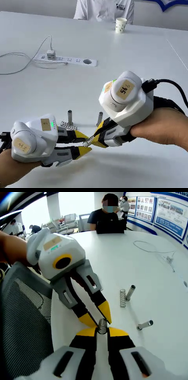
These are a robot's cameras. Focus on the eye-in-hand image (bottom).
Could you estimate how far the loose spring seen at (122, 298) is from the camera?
About 217 mm

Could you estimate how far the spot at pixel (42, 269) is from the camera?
About 94 mm

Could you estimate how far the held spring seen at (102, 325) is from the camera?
About 125 mm

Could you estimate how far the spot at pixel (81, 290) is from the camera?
About 247 mm

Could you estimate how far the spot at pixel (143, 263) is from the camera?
About 310 mm

